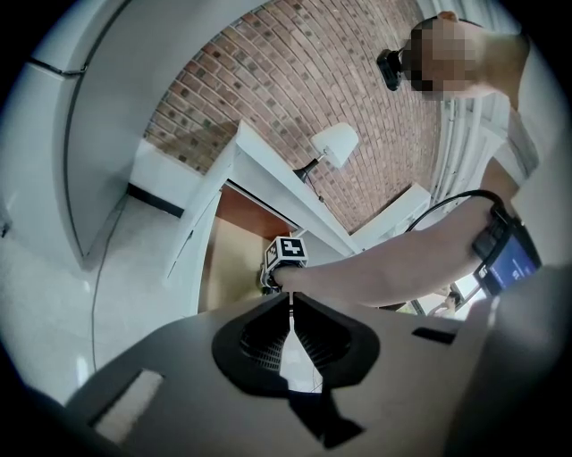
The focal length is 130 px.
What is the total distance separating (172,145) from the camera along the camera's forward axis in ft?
1.73

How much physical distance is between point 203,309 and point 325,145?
0.74m

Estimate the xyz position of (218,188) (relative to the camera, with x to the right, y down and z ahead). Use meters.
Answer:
(-0.156, -0.088, 0.279)

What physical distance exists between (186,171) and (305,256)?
776 mm

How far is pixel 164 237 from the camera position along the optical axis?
0.64 metres

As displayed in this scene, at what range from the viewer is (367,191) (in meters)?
1.30

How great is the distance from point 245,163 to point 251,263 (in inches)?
11.78

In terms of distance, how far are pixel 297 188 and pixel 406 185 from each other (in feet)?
6.62

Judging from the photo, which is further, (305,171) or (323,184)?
(323,184)

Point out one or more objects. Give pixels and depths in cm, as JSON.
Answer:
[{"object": "white lamp", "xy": [335, 144], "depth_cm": 54.4}]

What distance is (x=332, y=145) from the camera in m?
0.54

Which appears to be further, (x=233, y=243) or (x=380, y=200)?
(x=380, y=200)

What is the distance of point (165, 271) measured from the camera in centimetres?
46.1

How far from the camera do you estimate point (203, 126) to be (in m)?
0.53

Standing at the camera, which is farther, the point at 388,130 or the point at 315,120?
the point at 388,130

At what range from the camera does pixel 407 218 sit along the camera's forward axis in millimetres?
1412

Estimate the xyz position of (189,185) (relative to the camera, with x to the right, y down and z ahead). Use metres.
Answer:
(-0.573, -0.249, 0.672)

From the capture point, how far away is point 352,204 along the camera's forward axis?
1.38m
